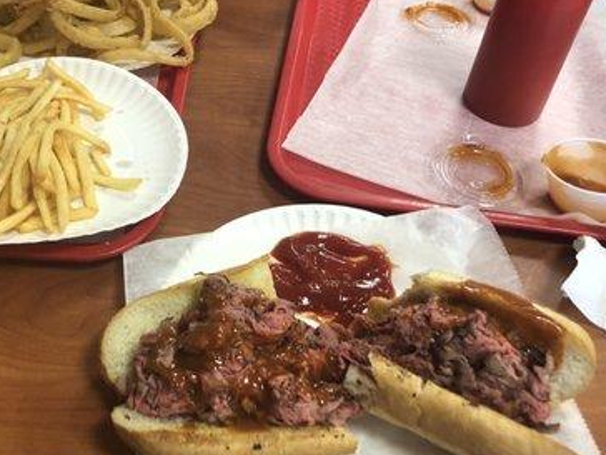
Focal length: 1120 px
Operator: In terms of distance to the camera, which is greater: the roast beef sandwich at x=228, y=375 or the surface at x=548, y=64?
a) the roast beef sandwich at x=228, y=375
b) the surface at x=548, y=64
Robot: b
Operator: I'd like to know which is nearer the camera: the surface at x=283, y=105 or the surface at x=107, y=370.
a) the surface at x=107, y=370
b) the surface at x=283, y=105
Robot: a
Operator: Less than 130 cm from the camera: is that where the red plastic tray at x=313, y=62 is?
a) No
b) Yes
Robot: b
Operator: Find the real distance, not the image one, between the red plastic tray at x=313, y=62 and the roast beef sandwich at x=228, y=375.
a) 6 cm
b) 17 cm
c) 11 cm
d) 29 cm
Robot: d
